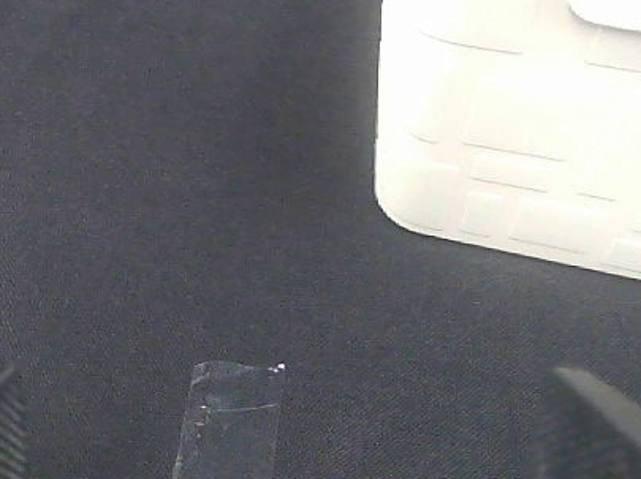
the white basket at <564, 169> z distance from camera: 36 centimeters
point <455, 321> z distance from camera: 40 centimeters
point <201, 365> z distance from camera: 38 centimeters
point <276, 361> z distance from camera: 38 centimeters
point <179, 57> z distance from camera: 52 centimeters
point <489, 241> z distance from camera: 42 centimeters
